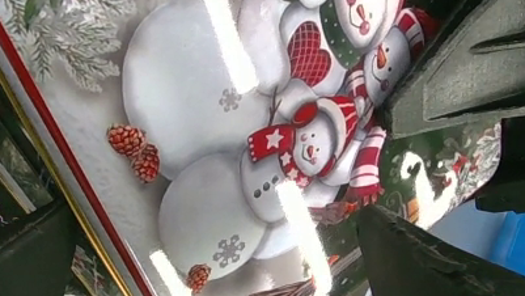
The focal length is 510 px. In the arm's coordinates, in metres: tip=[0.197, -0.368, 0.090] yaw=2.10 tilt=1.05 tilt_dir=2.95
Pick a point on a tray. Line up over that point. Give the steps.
Tray: pixel (151, 4)
Going straight down, the gripper lands at: (217, 220)
Gap right in the picture ≈ -0.029 m
Gap up in the picture ≈ 0.057 m
Picture right, in the arm's axes = (cos(yaw), sin(yaw)) = (cos(2.10), sin(2.10)) = (-0.505, 0.863)
Picture up, in the arm's axes = (-sin(yaw), cos(yaw)) = (-0.863, -0.505)
Move = gap right × picture right + gap up × picture up = -0.029 × (-0.505, 0.863) + 0.057 × (-0.863, -0.505) = (-0.035, -0.054) m
New position = tip + move = (0.197, -0.368) + (-0.035, -0.054) = (0.162, -0.422) m
Distance to move = √((-0.035)² + (-0.054)²) = 0.064 m
Lined up before the move (within 0.02 m)? 0.064 ≥ 0.02, so no
